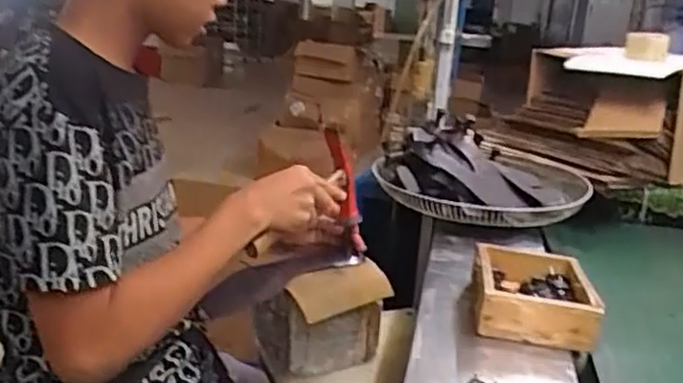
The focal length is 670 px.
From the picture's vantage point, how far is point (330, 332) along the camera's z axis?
3.126 feet

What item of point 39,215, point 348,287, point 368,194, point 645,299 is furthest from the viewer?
point 368,194

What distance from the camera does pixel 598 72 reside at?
1750 mm

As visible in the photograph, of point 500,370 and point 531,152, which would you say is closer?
point 500,370

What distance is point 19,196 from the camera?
0.639 metres

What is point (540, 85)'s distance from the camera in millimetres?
1897

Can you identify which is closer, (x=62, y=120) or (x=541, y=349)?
(x=62, y=120)

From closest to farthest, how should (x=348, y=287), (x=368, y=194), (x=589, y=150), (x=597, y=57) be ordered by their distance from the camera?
1. (x=348, y=287)
2. (x=589, y=150)
3. (x=597, y=57)
4. (x=368, y=194)

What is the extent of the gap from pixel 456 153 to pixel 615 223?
561mm

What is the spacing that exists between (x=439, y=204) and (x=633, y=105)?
74.3 centimetres

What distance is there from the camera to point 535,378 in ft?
2.599

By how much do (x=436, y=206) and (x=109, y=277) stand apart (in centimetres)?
70.1

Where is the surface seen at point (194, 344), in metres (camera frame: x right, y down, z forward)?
(-0.191, 0.199, 0.871)

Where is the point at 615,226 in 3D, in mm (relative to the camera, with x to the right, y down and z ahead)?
(656, 84, 1594)

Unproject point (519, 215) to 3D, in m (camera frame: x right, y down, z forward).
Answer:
(0.324, 0.044, 1.211)

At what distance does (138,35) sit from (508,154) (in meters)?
0.979

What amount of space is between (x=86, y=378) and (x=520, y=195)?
0.871m

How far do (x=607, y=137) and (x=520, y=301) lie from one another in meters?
0.906

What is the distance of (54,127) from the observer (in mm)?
645

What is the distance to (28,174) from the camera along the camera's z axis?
634 millimetres

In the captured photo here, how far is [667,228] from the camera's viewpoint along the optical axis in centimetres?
155.2

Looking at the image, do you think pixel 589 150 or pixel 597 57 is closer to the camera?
pixel 589 150

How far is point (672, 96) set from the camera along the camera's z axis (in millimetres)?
1625
